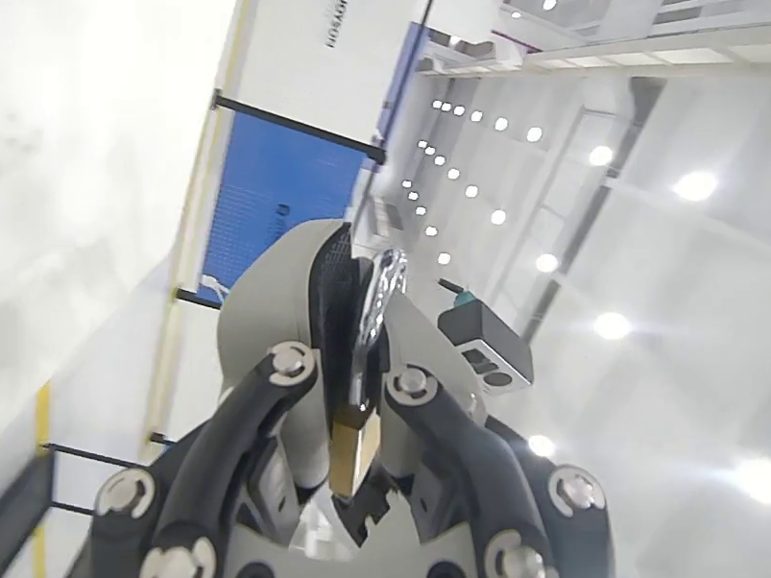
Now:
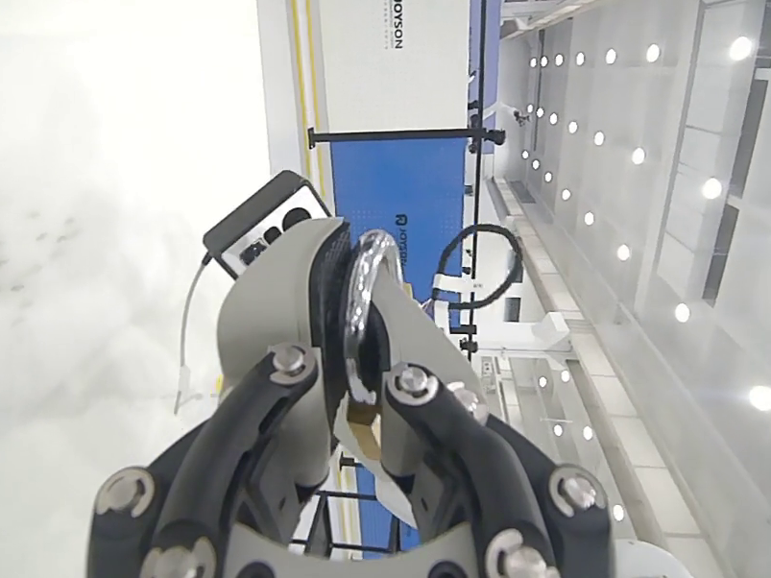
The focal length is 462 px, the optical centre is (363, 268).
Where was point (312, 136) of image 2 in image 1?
[217, 98]
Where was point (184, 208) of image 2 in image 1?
[128, 147]
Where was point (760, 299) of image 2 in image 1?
[558, 362]
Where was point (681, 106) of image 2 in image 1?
[543, 186]
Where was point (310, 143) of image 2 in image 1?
[213, 104]
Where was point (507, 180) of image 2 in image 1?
[384, 201]
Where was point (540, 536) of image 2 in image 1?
on the gripper
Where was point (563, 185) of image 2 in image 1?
[430, 222]
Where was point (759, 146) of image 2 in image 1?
[591, 239]
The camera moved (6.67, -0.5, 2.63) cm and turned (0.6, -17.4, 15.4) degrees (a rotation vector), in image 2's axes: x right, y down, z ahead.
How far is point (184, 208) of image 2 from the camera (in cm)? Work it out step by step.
In image 1: (128, 147)
Lens distortion: small
Corrected for the turn = (128, 147) rotated by (-0.6, 17.4, -15.4) degrees = (264, 206)
Shift in x = 264 − 184 = 80 px
Pixels from centre = 264 − 363 = -99 px
Depth = (focal length × move right − pixels from centre × move ahead) / shift = (462 × 6.67 − (-99) × 2.63) / 80 = (3081.54 − (-260.37)) / 80 = 3341.91 / 80 = 41.8 cm
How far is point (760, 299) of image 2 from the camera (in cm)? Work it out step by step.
In image 1: (558, 362)
Lens distortion: too large to triangulate
Depth by eye ≈ 382.7 cm
